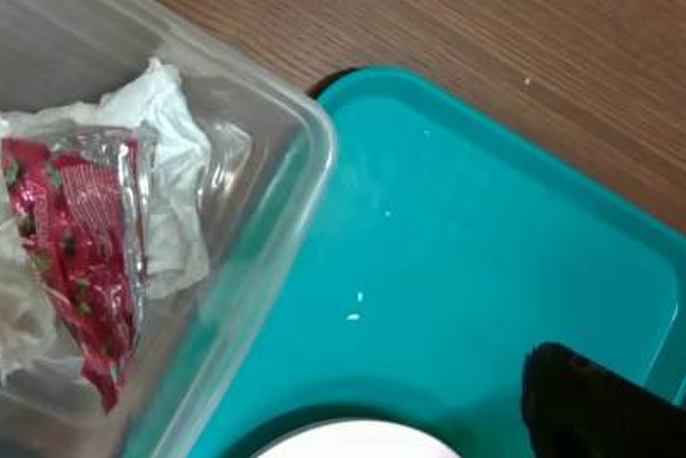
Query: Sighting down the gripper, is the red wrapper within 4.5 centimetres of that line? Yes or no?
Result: no
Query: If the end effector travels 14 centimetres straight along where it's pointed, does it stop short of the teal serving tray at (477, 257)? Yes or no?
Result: yes
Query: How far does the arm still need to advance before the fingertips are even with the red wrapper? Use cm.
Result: 14.0 centimetres.
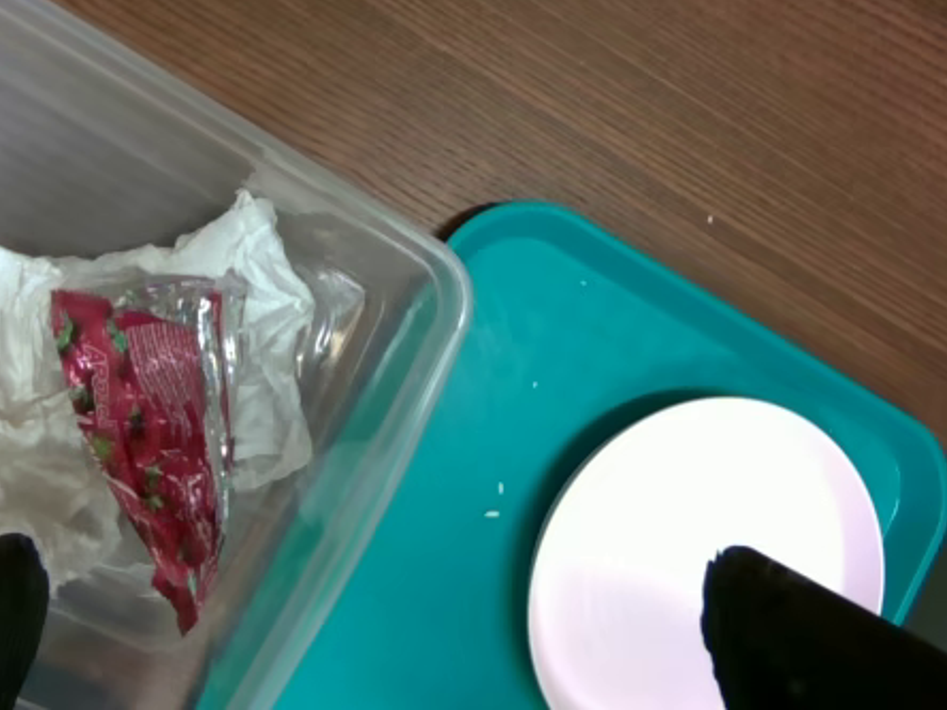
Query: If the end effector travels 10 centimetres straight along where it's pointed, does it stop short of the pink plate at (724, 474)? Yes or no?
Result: yes
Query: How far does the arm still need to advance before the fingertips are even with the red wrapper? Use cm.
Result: 14.0 centimetres.
